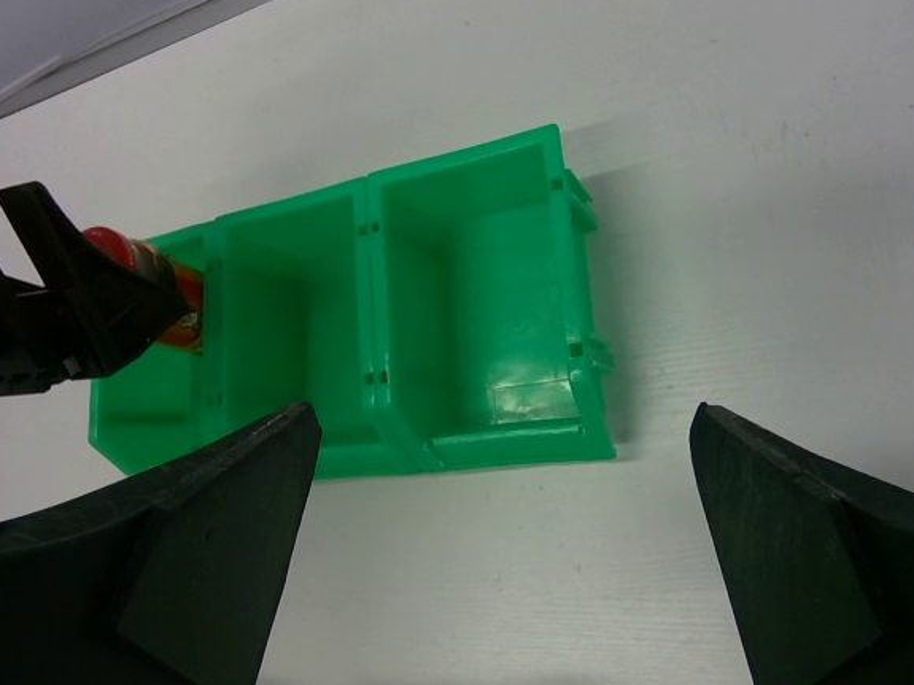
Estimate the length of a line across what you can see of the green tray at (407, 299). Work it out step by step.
True size ≈ 18.1 cm
Edges: (334, 187), (357, 475)
Size in pixels = √((357 − 334)² + (475 − 187)²) = 289 px
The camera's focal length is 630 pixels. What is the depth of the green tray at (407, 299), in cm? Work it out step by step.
Distance from the camera = focal length × true size ÷ size in pixels = 630 × 18.1 ÷ 289 = 39.5 cm
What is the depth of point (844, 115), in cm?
35.0
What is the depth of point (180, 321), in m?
0.405
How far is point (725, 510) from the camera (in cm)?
12.4
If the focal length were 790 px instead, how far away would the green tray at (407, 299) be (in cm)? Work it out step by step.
Distance from the camera = focal length × true size ÷ size in pixels = 790 × 18.1 ÷ 289 = 49.5 cm
